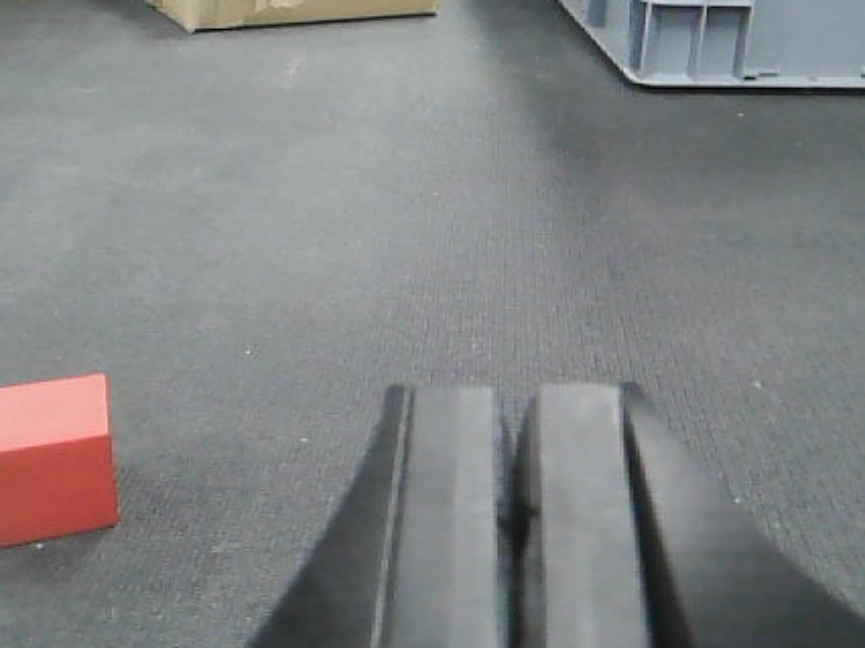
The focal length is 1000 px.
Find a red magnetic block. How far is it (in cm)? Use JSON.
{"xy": [45, 431], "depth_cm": 30.9}
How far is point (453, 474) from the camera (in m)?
0.09
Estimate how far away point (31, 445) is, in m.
0.30
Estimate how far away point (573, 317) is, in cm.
45.9
